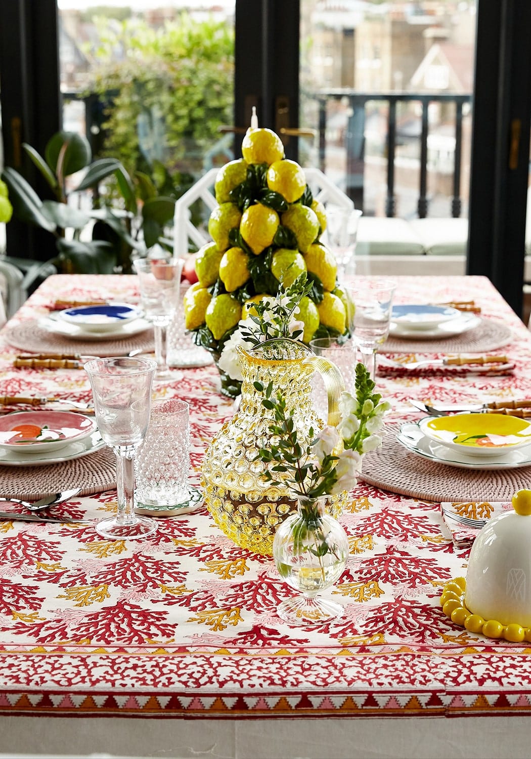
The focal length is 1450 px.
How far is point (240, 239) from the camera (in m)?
2.415
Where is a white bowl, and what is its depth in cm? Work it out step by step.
Pixel: (100, 315)
Endpoints: (57, 319), (141, 313)
Size in pixels = √((141 - 57)² + (319 - 313)²) = 84 px
Actual size ≈ 17.2 cm
Distance = focal length · actual size / size in pixels = 1450 · 17.2 / 84 = 296.9 cm
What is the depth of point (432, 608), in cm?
178.4
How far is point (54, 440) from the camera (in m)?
2.181
